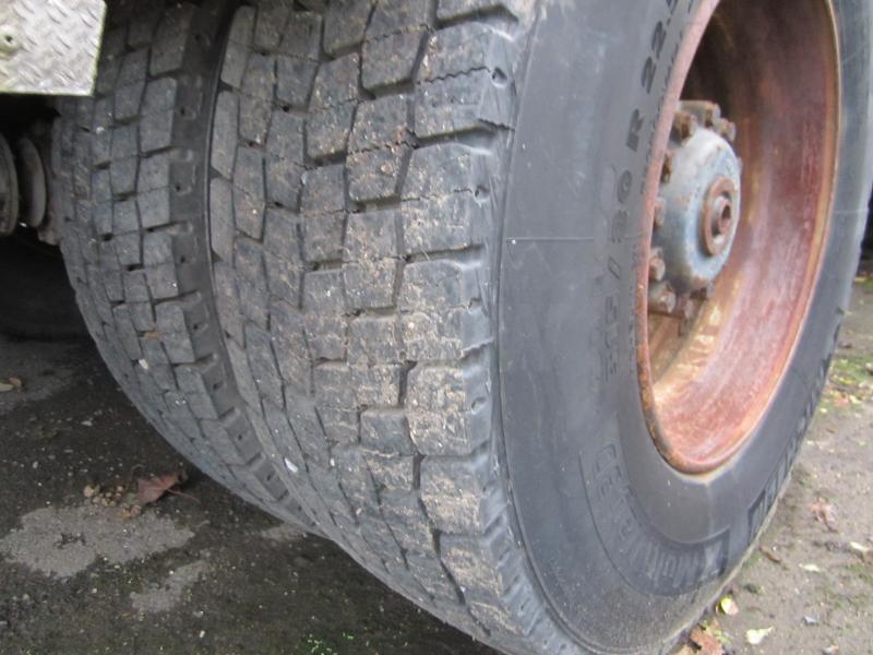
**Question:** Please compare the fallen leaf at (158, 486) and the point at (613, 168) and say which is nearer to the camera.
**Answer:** the point at (613, 168)

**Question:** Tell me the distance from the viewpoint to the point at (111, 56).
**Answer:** ~1.38 metres

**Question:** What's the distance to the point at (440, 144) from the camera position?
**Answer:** ~1.13 metres

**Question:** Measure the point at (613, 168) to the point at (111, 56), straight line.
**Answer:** ~0.53 metres

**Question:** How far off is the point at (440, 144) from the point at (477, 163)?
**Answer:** ~0.04 metres

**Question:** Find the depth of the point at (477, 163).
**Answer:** ~1.13 metres

